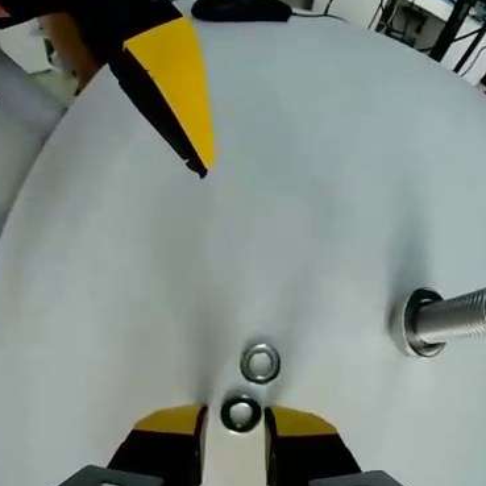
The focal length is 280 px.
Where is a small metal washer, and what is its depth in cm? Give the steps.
Pixel: (258, 349)
Edges: (240, 363), (279, 363)
Size in pixels = 279 - 240 = 39 px
Real size: about 1.8 cm
Depth = focal length * real size / size in pixels = 280 * 1.8 / 39 = 12.9 cm
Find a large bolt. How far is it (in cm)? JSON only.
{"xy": [428, 320], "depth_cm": 10.2}
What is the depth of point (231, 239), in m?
0.14
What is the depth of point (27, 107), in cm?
14.4
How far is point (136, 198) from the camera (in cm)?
14.6
